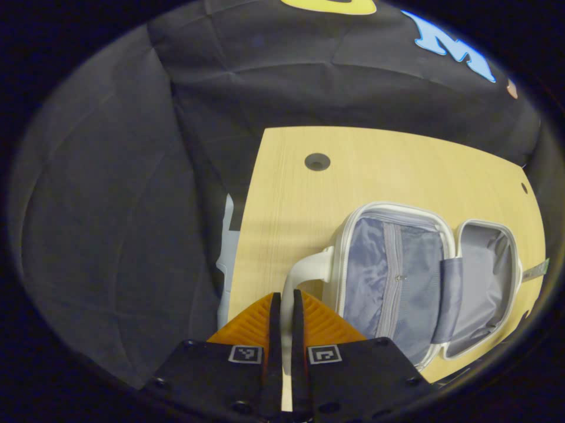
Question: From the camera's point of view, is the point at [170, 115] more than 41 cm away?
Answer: Yes.

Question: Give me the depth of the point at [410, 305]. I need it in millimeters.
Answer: The point at [410, 305] sits about 202 mm away.

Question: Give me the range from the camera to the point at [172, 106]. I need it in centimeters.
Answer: I'd say 66.6 cm.

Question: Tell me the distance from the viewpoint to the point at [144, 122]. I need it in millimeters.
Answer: That's 518 mm.

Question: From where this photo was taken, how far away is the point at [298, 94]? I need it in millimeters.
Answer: Somewhere near 600 mm.

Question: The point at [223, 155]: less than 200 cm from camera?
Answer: Yes.

